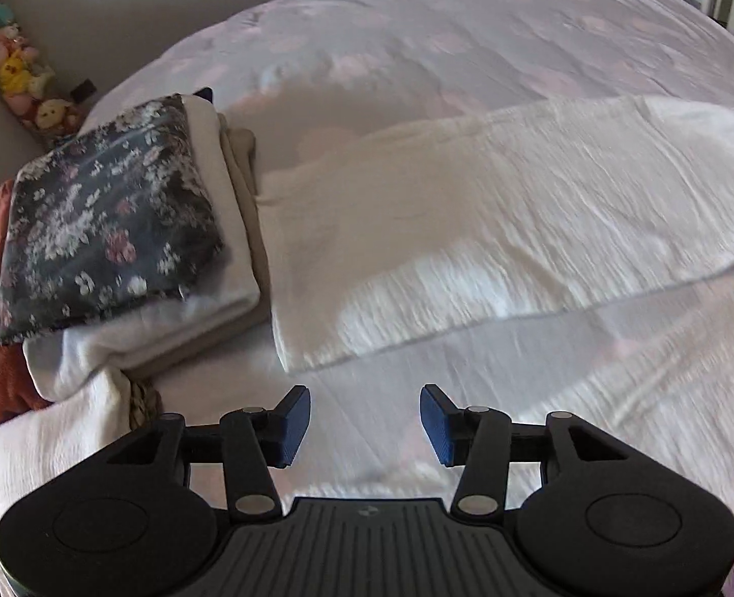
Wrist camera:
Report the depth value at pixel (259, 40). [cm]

Maybe 59.8 cm.

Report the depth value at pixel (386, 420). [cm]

I'd estimate 26.4 cm.

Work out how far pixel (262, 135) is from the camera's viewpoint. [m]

The camera is 0.431 m from pixel (262, 135).

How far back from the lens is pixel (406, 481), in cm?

About 24.2 cm from the camera.

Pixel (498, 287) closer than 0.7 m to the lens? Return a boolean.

True

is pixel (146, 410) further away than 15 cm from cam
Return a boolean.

True

